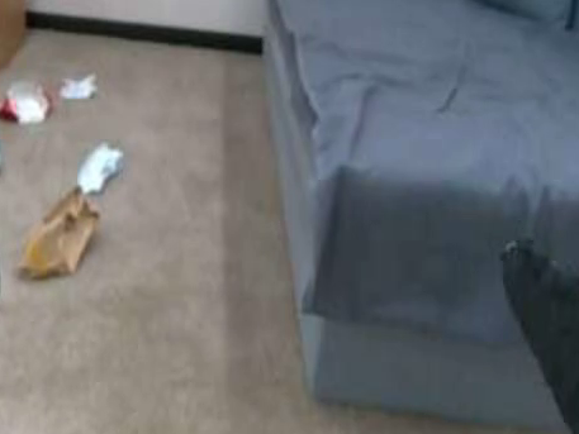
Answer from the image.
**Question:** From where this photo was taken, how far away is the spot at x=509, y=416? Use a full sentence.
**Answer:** The distance between the lens and the spot at x=509, y=416 is 36 in.

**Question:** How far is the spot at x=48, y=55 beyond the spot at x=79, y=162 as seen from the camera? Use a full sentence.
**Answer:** The distance from the camera to the spot at x=48, y=55 exceeds that to the spot at x=79, y=162 by 21 in.

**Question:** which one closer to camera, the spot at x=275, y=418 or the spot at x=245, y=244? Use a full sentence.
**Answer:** The nearer to the camera, of the spot at x=275, y=418 and the spot at x=245, y=244, is the spot at x=275, y=418.

